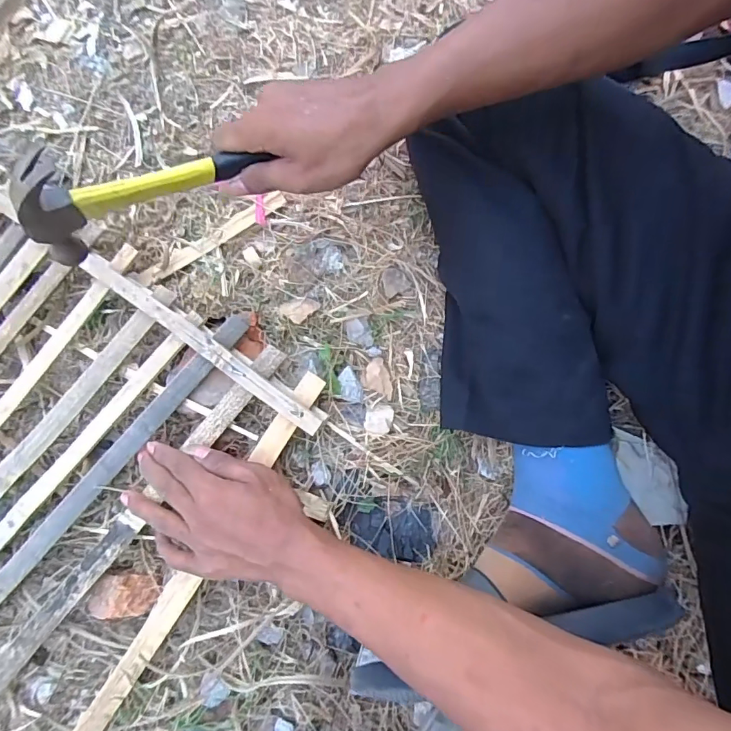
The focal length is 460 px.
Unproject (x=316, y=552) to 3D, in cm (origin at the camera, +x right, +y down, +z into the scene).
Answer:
(-3.5, 13.5, 33.1)

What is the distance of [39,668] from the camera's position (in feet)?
1.32

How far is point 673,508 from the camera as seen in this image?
0.41m

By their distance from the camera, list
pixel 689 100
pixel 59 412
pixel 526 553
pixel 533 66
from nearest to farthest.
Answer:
pixel 533 66 → pixel 526 553 → pixel 59 412 → pixel 689 100

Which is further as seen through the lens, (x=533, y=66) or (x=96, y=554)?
(x=96, y=554)

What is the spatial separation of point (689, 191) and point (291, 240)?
1.089 ft

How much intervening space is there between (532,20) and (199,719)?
1.789ft

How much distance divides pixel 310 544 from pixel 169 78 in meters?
0.51

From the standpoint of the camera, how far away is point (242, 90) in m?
0.50

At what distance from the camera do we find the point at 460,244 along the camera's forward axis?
0.41m

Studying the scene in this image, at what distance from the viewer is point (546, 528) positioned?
0.37 metres

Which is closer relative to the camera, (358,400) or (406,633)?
(406,633)

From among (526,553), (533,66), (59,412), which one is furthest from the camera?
(59,412)

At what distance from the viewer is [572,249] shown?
36.1cm

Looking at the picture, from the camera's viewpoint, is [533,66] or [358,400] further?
[358,400]

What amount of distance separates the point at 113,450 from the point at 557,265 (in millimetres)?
406

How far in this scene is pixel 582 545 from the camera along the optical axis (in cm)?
35.9

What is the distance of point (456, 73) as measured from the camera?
281 millimetres

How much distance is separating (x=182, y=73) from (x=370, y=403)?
416mm

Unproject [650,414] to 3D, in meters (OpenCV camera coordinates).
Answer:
(0.236, 0.040, 0.381)

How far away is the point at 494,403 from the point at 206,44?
497 millimetres

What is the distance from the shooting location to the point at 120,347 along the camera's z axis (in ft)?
1.37

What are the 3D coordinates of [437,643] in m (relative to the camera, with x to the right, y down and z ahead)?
(0.041, 0.160, 0.266)
